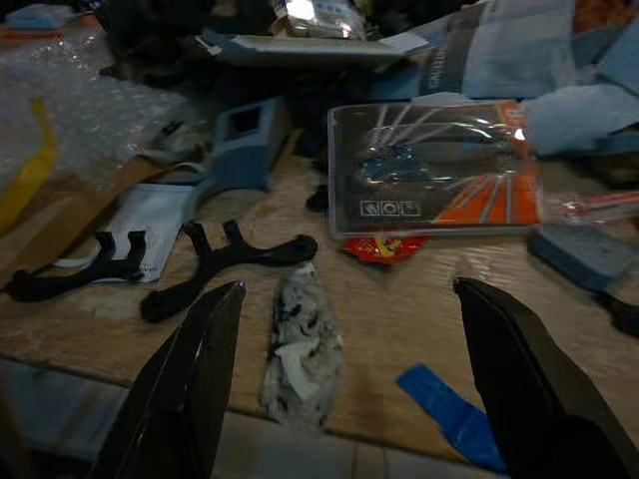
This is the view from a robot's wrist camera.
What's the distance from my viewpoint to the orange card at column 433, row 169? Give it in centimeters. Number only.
24.1

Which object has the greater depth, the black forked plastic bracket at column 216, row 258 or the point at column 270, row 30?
point at column 270, row 30

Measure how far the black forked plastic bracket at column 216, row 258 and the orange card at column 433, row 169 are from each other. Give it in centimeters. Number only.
13.5

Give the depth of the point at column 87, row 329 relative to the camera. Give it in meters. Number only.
0.187

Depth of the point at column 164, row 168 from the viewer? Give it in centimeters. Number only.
26.7

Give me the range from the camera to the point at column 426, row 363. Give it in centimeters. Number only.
16.7

